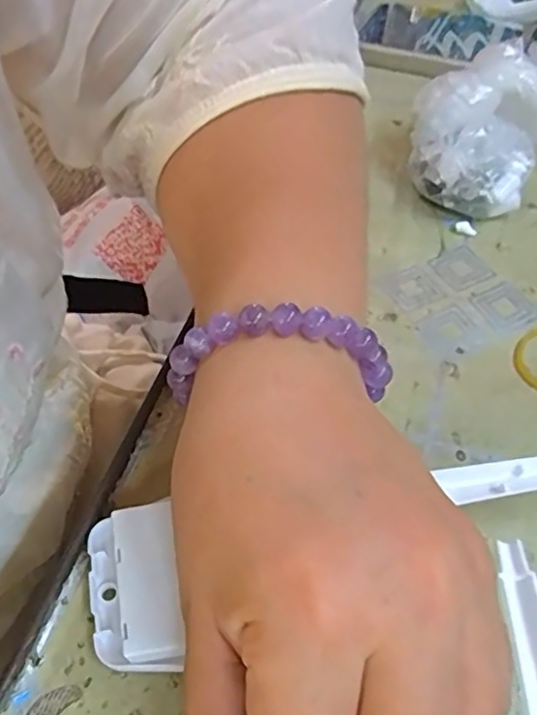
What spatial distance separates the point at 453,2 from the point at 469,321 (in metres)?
0.345

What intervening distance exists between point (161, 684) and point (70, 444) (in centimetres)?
17.6

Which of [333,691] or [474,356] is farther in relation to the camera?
[474,356]

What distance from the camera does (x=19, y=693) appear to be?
154 millimetres

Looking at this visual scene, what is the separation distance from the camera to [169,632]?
6.23 inches

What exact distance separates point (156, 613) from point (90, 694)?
1.26 inches

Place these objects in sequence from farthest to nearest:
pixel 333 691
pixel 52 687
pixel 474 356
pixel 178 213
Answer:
pixel 474 356
pixel 178 213
pixel 52 687
pixel 333 691

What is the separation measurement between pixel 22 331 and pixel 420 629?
0.226 meters

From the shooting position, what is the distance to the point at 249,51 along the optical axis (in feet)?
0.769

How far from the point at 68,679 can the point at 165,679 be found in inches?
1.15

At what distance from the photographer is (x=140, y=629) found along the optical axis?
0.521 ft

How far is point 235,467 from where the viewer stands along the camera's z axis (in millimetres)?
134

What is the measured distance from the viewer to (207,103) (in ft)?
0.779

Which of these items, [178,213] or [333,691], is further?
[178,213]

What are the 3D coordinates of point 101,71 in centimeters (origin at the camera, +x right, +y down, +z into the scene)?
(-6.8, -11.0, 25.8)

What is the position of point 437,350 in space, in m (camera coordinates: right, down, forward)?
(0.069, 0.000, 0.272)

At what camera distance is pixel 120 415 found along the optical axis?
1.220 ft

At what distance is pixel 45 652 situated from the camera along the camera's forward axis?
16.4cm

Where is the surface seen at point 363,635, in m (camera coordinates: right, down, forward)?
(0.017, 0.052, 0.109)

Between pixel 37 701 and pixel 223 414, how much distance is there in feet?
0.332

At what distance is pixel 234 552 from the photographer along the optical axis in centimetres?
12.0

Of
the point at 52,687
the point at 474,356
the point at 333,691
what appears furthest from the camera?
the point at 474,356
